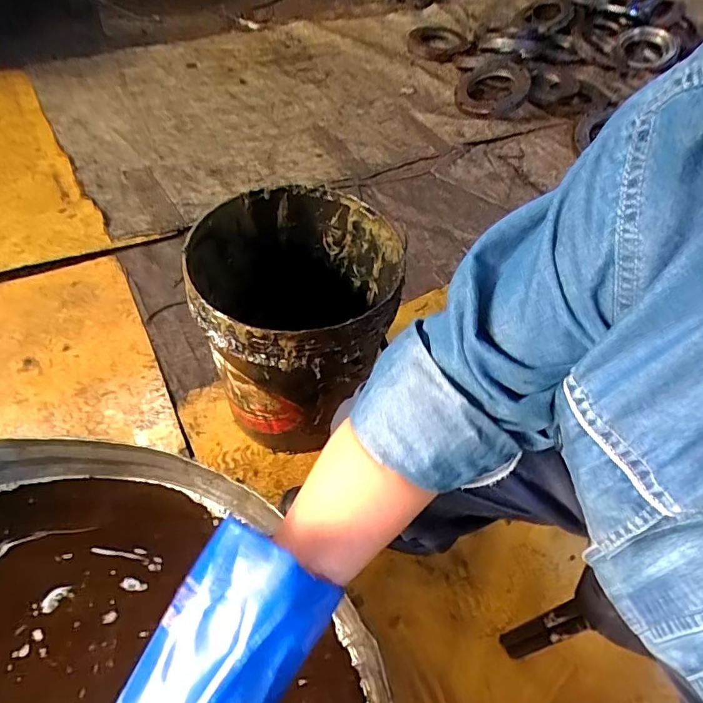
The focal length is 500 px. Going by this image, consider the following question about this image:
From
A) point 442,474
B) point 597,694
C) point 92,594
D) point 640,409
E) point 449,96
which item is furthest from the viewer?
point 449,96

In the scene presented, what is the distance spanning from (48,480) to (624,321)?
51.8 centimetres

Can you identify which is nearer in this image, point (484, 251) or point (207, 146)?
point (484, 251)

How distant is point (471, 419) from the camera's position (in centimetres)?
31.0

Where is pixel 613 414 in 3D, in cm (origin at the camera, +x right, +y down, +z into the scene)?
(13.5, 3.3, 25.6)

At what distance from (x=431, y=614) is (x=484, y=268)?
0.596 m

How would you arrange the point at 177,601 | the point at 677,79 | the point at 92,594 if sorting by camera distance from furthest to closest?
1. the point at 92,594
2. the point at 177,601
3. the point at 677,79

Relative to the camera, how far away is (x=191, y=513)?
0.484 m

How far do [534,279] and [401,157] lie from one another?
112.5cm

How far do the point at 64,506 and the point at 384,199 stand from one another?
0.940 meters

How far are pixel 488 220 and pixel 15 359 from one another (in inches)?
42.99

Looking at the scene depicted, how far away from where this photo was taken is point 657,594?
28.2cm

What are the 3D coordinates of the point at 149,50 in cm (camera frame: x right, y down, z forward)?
(-49.9, -74.4, 123.5)

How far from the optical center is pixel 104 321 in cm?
94.8

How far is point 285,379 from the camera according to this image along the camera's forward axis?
65.6 cm

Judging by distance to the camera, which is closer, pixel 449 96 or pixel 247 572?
pixel 247 572

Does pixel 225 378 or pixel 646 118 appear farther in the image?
pixel 225 378

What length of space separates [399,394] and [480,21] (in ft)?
4.295

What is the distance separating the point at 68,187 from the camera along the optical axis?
111.3 cm

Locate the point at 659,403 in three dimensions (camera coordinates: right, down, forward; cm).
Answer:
(14.8, 2.5, 24.0)

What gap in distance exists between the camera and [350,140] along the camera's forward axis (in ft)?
4.197

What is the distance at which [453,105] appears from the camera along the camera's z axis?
1.351 m

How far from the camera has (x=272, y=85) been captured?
1252 millimetres
